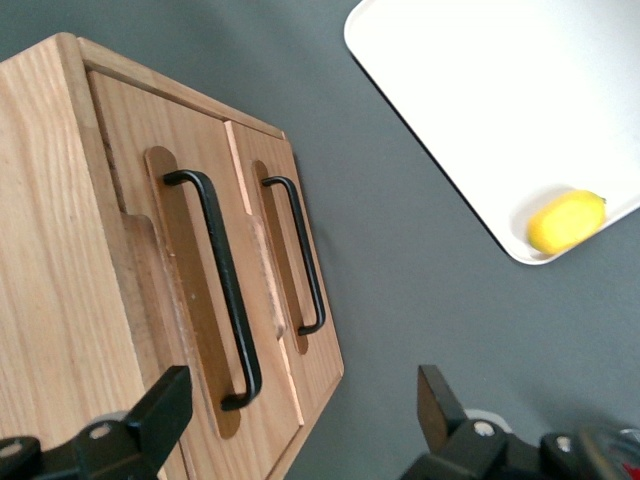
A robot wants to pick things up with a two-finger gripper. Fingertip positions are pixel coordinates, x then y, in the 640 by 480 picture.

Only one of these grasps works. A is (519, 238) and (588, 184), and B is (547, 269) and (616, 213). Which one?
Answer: A

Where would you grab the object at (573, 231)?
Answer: [[541, 195], [581, 245]]

